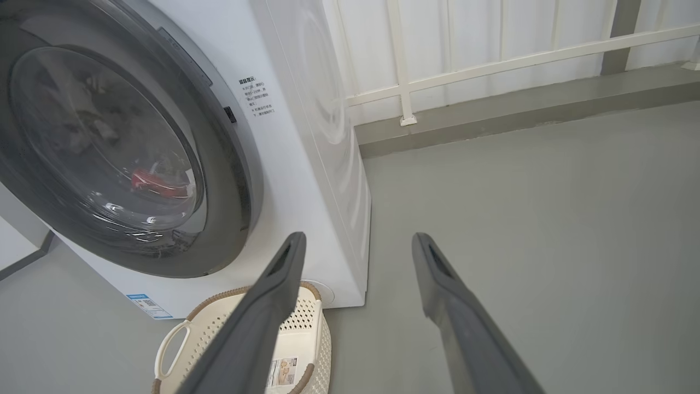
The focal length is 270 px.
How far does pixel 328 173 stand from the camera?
45.0 centimetres

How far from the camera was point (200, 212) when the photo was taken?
15.57 inches

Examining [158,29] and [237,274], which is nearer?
[158,29]

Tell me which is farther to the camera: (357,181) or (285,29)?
(357,181)

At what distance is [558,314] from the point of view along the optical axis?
0.465 meters

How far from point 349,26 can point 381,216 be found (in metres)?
0.734

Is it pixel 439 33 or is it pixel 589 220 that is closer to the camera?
pixel 589 220

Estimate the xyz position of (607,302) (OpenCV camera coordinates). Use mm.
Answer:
(458, 187, 454)

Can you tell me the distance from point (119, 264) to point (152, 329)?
13.19 inches

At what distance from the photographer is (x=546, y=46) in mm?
983

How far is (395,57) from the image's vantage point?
1050 mm

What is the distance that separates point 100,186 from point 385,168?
83.2cm

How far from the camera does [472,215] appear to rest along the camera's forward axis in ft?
2.380

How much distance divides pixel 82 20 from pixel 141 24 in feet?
0.234

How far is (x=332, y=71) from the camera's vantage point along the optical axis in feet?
1.925

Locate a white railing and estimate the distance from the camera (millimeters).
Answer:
(404, 82), 1057 millimeters

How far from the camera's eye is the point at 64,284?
101.8cm

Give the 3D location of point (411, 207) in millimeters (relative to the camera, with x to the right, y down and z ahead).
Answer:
(196, 33, 823)
